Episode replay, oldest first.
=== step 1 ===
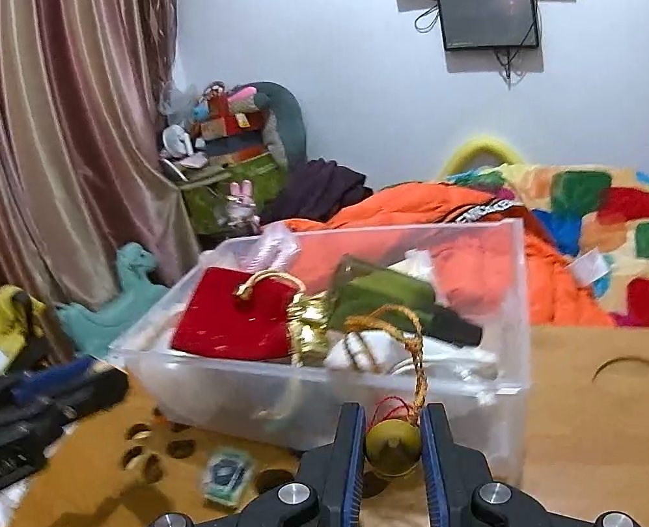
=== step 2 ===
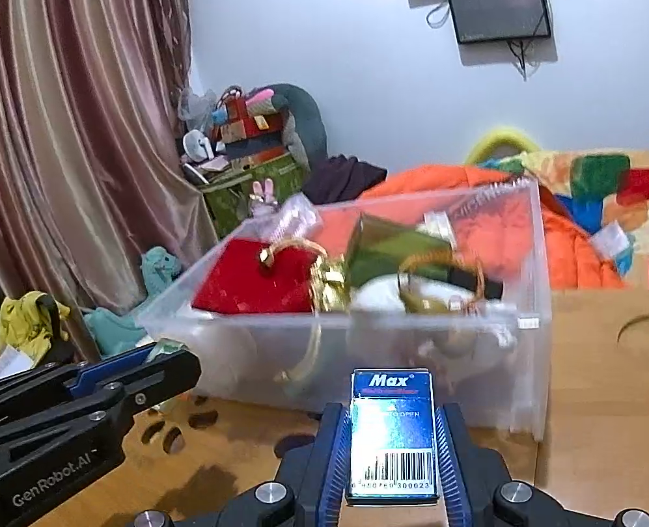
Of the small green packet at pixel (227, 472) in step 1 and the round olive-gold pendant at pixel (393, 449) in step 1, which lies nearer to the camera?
the round olive-gold pendant

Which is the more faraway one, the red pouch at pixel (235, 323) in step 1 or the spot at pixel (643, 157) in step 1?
the spot at pixel (643, 157) in step 1

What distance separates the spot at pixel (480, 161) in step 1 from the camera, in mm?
1670 mm

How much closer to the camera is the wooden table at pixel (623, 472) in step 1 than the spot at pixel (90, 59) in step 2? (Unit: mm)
1393 mm

